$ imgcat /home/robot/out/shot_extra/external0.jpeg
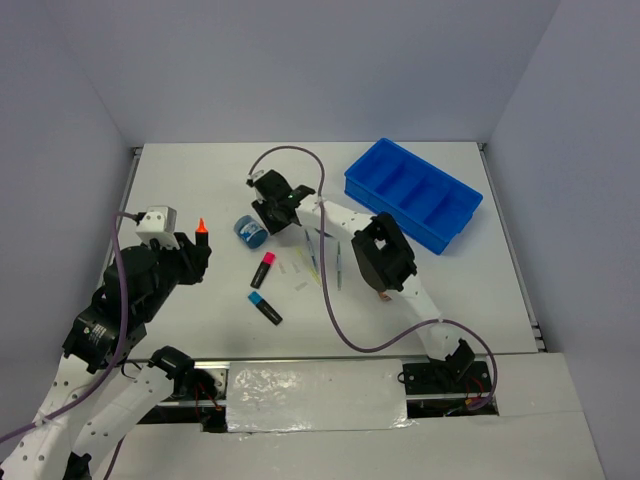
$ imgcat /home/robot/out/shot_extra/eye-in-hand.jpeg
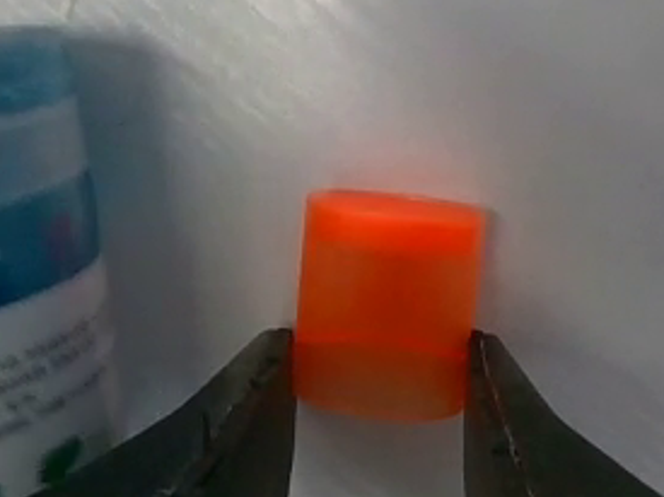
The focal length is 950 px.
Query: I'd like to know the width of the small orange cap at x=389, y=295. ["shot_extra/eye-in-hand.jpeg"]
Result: Around 2.6 cm
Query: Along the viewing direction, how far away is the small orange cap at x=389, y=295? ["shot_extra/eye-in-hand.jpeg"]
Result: Around 13.8 cm
